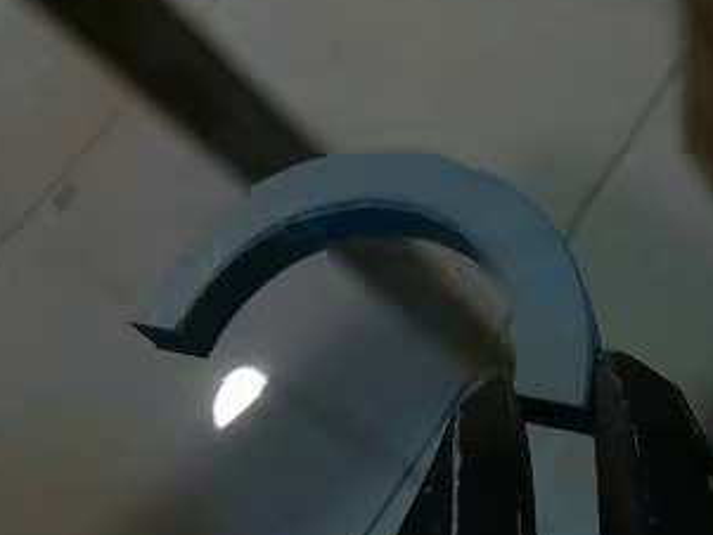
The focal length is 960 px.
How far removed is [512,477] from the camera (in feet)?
0.27

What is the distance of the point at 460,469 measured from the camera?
0.278 ft

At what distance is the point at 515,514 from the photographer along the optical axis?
78 millimetres

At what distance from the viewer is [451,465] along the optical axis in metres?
0.09

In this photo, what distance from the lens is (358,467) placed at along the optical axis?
34.39 inches

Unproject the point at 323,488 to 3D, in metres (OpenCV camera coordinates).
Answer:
(-0.028, 0.199, 0.877)

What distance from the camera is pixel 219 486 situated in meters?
0.92

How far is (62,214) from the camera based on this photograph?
1.11 m

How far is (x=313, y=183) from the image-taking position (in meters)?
0.12

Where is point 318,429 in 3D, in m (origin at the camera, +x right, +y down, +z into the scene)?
(-0.033, 0.150, 0.903)

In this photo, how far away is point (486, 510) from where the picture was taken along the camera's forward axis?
7.9 centimetres
